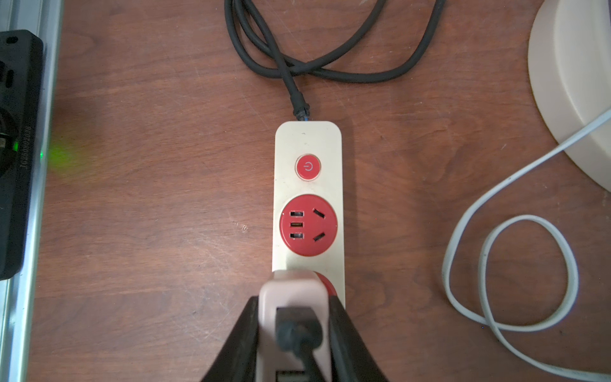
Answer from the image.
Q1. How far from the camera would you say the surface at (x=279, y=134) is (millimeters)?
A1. Approx. 148 millimeters.

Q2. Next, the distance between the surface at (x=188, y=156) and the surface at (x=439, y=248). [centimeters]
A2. Approx. 21 centimeters.

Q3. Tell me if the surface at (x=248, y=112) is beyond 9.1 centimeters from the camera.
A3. Yes.

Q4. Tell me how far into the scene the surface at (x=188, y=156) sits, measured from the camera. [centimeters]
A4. Approx. 17 centimeters.

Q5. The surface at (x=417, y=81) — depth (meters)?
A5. Approx. 0.18 meters.

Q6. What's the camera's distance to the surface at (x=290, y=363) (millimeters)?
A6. Approx. 70 millimeters.

